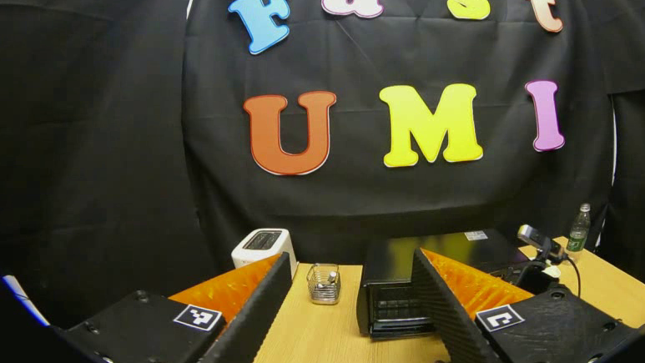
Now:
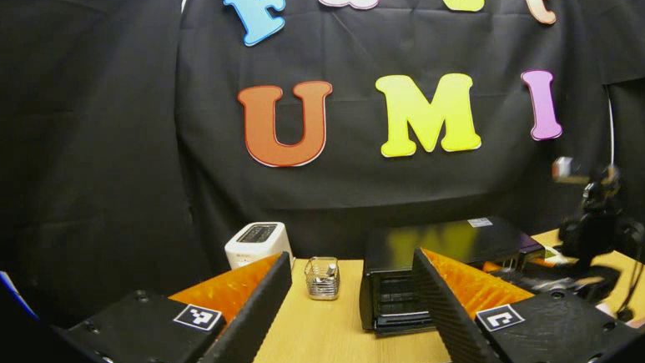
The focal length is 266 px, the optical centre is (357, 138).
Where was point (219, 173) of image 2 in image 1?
[226, 180]
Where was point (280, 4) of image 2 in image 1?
[285, 12]
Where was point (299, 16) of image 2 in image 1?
[303, 24]
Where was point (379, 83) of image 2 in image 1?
[383, 93]
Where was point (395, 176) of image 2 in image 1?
[397, 185]
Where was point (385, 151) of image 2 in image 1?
[388, 161]
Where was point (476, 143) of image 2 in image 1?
[477, 153]
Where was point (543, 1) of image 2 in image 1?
[550, 8]
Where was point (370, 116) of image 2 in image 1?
[373, 126]
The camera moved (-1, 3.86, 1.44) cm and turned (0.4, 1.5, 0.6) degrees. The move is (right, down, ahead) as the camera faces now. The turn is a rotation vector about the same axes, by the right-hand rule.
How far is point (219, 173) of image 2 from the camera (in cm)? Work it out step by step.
Same point in image 1: (226, 180)
Lens distortion: too large to triangulate
Estimated depth ≈ 75.4 cm
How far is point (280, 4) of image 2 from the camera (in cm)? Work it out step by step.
Same point in image 1: (285, 12)
Lens distortion: too large to triangulate
Estimated depth ≈ 79.4 cm
